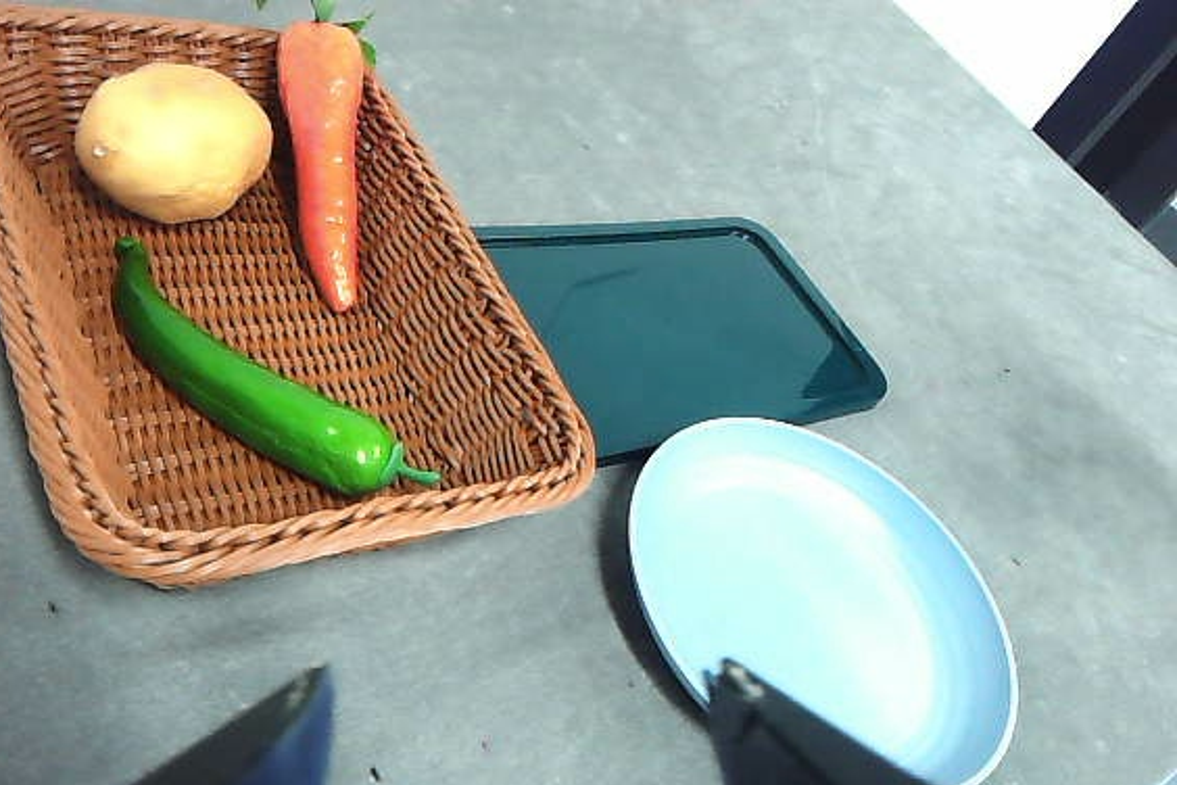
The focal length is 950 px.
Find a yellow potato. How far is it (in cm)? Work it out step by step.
Pixel: (176, 143)
Edges: (113, 199), (232, 80)
Span in pixels = √((232 − 113)² + (199 − 80)²) = 168 px
Physical span ≈ 7.5 cm
Distance = focal length × physical span / span in pixels = 950 × 7.5 / 168 = 42.4 cm
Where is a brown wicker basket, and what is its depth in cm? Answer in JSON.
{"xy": [40, 408], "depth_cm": 29.4}
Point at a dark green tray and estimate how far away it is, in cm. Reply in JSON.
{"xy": [677, 324], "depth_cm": 54.7}
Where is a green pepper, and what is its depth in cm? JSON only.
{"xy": [259, 397], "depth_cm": 35.6}
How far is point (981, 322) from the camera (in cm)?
68.7
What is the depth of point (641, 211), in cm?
61.0
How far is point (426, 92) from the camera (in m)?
0.60
